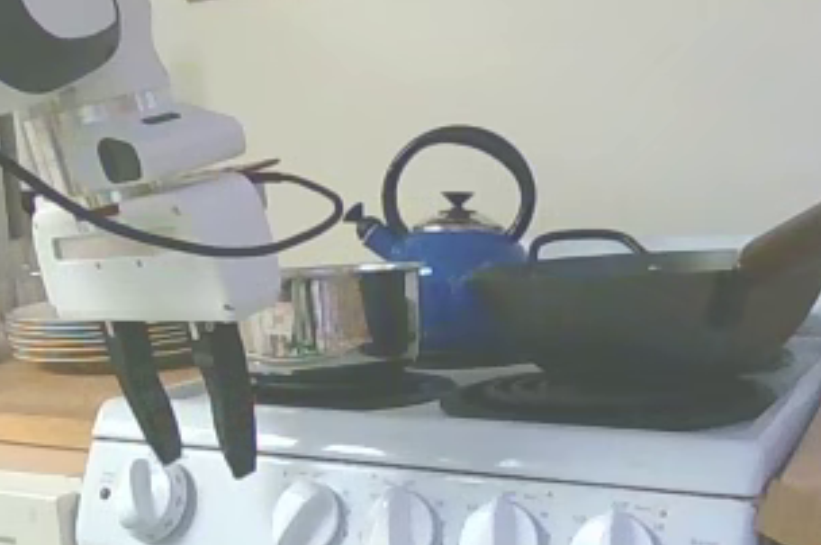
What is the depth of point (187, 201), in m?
0.540
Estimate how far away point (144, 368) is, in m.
0.660
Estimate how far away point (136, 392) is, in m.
0.662
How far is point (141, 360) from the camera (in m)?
0.659
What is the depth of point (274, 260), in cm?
56.9
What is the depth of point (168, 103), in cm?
59.1
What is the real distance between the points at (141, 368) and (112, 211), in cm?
11.5
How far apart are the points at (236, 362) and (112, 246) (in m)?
0.098
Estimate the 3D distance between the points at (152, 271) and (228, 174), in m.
0.073
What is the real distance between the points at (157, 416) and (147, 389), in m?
0.019
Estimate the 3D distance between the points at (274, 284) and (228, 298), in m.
0.027
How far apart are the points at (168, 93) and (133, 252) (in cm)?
9.1
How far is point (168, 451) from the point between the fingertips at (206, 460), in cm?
3.2
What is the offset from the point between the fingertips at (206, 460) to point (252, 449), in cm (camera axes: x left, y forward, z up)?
-3.2, -2.4, 0.9
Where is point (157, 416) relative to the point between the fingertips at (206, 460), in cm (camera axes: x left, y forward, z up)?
3.3, 1.1, 2.5
